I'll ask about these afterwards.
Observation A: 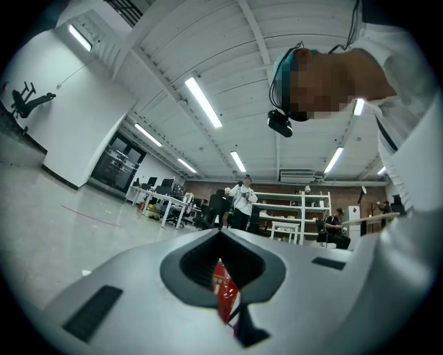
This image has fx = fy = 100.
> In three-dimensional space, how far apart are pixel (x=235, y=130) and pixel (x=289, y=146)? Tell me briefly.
The distance is about 168 cm.
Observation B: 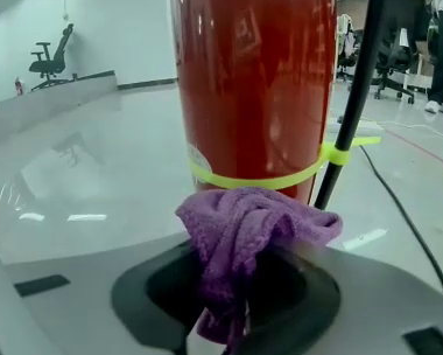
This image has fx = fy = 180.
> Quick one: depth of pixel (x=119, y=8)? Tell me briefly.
Roughly 182 cm from the viewpoint.
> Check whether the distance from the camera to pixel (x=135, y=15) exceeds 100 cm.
yes
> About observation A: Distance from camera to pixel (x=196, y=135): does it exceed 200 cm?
yes
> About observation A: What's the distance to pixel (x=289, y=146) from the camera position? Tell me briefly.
Roughly 269 cm.
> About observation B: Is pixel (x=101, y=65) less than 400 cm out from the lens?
yes
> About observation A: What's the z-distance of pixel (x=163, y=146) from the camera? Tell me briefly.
Its depth is about 382 cm.
